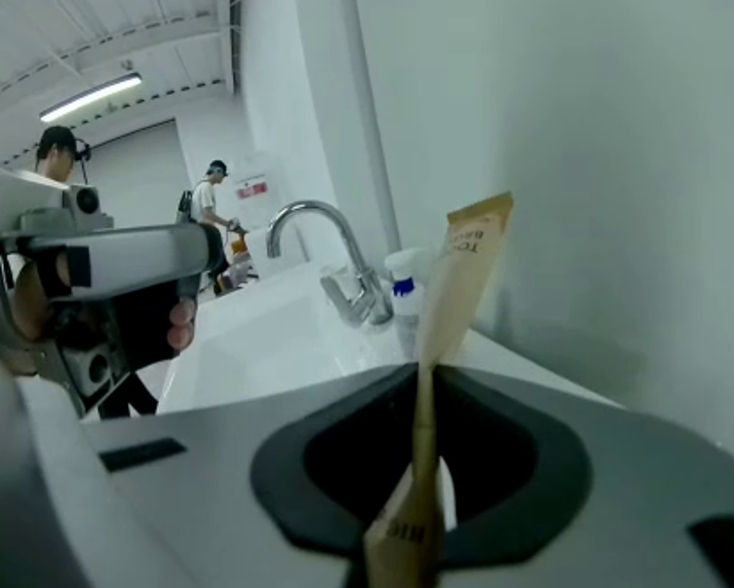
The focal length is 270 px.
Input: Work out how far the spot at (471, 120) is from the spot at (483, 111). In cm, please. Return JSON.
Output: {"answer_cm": 3.3}
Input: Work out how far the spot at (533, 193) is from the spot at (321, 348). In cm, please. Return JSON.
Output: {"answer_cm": 61.3}
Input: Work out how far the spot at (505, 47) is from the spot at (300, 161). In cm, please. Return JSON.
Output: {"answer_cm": 82.1}
